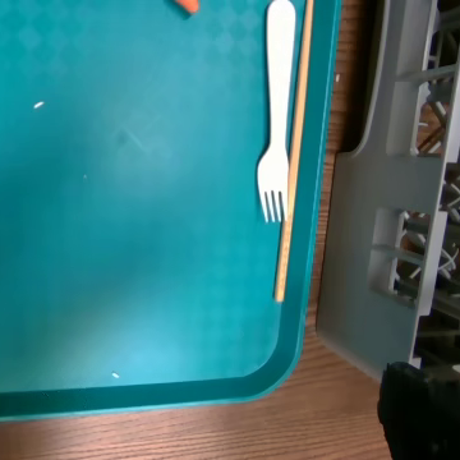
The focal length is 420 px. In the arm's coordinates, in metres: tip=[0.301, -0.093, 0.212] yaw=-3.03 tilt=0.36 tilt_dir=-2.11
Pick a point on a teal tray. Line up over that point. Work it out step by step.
Teal tray: at (78, 240)
Where the gripper would land: (115, 227)
Gap right in the image ≈ -0.026 m
Gap up in the image ≈ -0.009 m
Image right, in the arm's axes = (cos(yaw), sin(yaw)) = (cos(-3.03), sin(-3.03)) = (-0.994, -0.111)
Image up, in the arm's axes = (-sin(yaw), cos(yaw)) = (0.111, -0.994)
Move = gap right · image right + gap up · image up = -0.026 · (-0.994, -0.111) + (-0.009) · (0.111, -0.994) = (0.025, 0.012) m
New position = tip + move = (0.301, -0.093) + (0.025, 0.012) = (0.326, -0.081) m
Distance to move = √(0.025² + 0.012²) = 0.028 m
Lined up before the move (within 0.02 m)? 0.028 ≥ 0.02, so no
